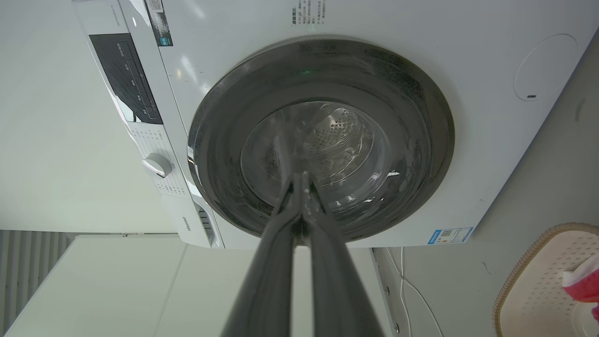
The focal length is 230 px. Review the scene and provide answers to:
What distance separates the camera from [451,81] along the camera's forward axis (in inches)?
15.02

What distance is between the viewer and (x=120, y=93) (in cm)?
40.3

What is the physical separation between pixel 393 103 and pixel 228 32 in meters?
0.267

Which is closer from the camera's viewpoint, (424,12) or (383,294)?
(424,12)

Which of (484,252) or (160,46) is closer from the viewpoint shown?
(160,46)

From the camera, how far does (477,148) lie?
465mm

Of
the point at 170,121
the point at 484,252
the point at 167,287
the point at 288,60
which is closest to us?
the point at 288,60

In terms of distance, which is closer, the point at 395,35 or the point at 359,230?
the point at 395,35

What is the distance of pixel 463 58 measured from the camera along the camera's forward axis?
1.189 feet

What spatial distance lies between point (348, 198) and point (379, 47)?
34.3 cm

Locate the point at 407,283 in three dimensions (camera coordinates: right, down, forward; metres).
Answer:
(0.538, 0.578, 1.111)

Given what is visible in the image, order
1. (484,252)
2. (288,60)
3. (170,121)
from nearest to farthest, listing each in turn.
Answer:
1. (288,60)
2. (170,121)
3. (484,252)

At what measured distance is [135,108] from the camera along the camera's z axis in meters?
0.415

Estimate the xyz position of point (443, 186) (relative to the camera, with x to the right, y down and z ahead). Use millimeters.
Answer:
(329, 47, 516)

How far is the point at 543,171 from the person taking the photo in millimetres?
461

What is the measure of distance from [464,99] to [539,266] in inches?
12.03

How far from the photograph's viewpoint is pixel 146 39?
0.350m

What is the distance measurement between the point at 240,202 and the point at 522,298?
0.565m

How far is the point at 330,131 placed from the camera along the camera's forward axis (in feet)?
1.563

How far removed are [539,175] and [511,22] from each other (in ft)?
1.098

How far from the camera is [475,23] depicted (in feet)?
1.096

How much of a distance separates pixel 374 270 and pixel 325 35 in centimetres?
146.8

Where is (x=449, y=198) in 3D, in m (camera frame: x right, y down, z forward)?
(0.359, 0.077, 0.541)
